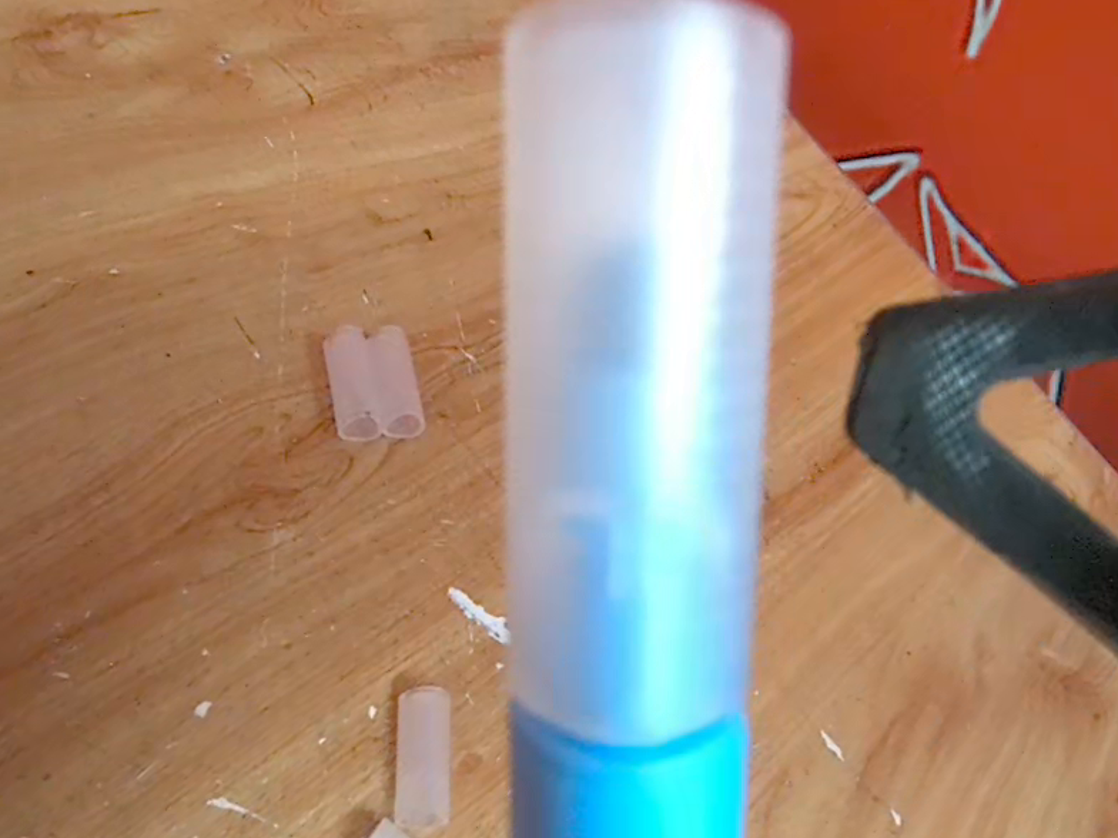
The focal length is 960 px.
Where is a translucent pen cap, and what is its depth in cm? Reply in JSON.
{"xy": [645, 74], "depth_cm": 4.6}
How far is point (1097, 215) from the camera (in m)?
0.57
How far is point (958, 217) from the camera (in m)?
0.62
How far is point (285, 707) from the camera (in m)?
0.28
